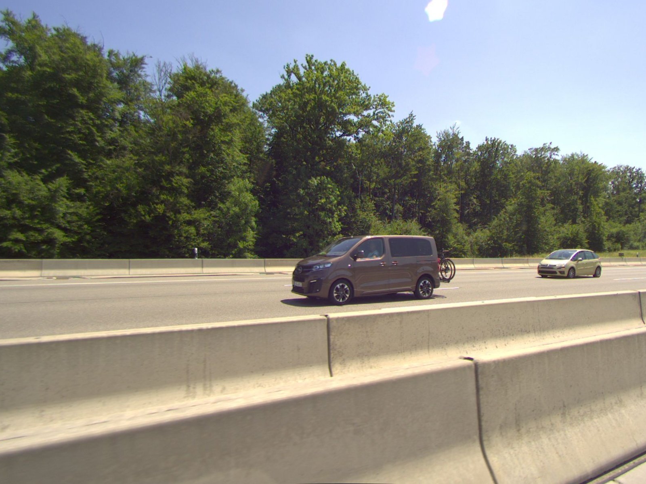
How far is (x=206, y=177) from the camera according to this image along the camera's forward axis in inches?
1814

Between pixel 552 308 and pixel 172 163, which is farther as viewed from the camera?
pixel 172 163

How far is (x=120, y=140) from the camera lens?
1772 inches

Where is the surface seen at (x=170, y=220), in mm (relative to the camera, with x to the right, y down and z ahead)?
(-14584, -1972, 39387)

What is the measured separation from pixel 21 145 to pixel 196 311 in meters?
37.3

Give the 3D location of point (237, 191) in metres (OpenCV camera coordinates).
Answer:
(-8.85, -5.04, 42.29)

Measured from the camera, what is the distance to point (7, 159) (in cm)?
3563

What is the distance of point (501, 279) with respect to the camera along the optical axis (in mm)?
17875

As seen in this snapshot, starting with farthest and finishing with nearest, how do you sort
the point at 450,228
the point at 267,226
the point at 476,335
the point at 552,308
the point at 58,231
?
the point at 450,228, the point at 267,226, the point at 58,231, the point at 552,308, the point at 476,335

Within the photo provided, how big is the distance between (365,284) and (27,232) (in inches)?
1289

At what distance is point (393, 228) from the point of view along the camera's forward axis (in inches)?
2211

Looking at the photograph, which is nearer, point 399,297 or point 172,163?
point 399,297

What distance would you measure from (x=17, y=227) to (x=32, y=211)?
2.31 metres

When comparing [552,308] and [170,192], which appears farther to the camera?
[170,192]

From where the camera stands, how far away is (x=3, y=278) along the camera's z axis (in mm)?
17203

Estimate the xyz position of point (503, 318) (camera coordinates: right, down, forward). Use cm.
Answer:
(230, 94, 493)

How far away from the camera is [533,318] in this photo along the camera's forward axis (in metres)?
5.22

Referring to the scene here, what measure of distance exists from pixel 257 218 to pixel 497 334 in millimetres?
45493

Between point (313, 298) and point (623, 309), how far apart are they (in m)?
7.24

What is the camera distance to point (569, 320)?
5.58 meters

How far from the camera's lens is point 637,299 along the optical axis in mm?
6503

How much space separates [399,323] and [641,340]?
7.03 ft

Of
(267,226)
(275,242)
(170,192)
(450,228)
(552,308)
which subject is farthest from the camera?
(450,228)
